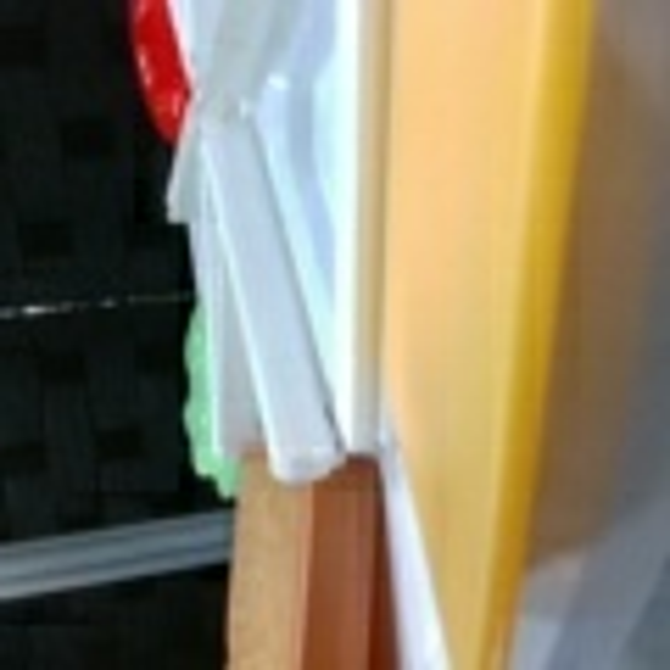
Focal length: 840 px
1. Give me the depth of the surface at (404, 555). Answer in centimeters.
13.9 centimeters from the camera.
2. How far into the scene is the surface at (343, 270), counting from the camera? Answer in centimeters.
Estimated at 12.7 centimeters.
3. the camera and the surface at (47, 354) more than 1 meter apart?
No
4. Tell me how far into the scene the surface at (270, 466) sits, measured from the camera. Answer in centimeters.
Somewhere near 19.1 centimeters.
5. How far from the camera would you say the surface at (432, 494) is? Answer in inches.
Roughly 3.6 inches.
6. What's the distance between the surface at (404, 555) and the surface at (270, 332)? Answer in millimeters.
Just about 46 millimeters.
